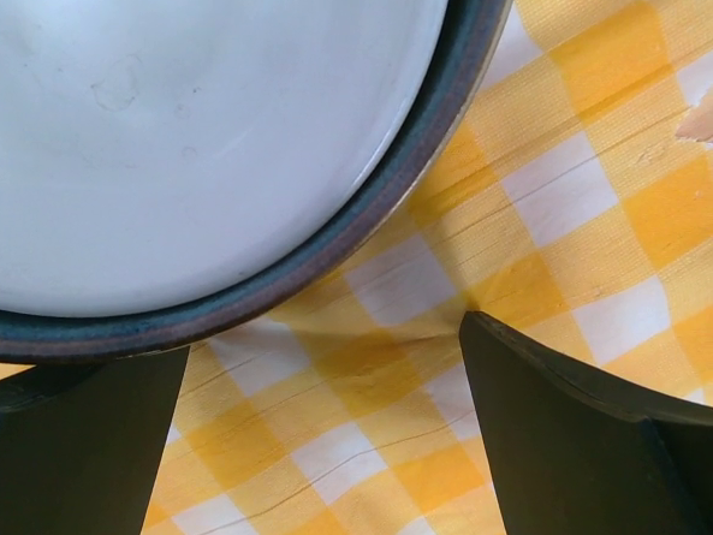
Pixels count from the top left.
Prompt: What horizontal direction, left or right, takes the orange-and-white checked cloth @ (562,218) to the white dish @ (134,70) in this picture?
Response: left

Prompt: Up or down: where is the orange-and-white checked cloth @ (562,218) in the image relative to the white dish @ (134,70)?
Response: down

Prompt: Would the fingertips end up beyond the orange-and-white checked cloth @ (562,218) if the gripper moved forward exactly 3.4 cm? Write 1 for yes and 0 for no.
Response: 1

